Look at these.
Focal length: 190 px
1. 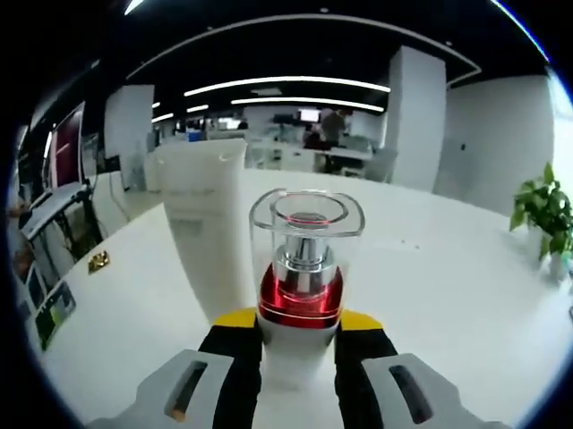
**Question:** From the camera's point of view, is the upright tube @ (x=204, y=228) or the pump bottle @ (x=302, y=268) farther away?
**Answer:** The upright tube is deeper.

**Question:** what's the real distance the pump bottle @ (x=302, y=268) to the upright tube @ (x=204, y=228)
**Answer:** That's roughly 58 millimetres.

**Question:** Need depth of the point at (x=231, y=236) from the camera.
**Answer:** It's about 98 millimetres away.

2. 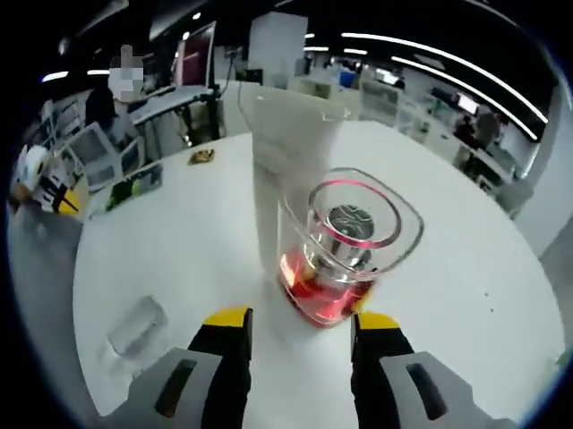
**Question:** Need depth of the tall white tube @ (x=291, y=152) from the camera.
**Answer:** Estimated at 84 millimetres.

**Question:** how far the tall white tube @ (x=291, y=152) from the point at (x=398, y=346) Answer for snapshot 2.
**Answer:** Best guess: 101 millimetres.

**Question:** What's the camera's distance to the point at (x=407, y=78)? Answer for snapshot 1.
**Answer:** I'd estimate 1644 millimetres.

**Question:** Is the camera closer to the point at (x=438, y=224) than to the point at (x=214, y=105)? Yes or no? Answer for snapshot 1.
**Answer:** Yes

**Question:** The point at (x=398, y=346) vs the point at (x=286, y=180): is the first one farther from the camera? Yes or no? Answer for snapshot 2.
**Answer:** No

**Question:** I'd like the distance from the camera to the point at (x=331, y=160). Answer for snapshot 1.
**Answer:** Depth: 2267 millimetres.

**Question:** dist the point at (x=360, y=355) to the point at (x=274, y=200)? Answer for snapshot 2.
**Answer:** Close to 95 millimetres.

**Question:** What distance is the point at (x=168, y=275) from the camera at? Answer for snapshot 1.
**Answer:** About 237 millimetres.

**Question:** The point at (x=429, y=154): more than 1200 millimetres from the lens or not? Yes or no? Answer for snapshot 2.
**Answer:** No

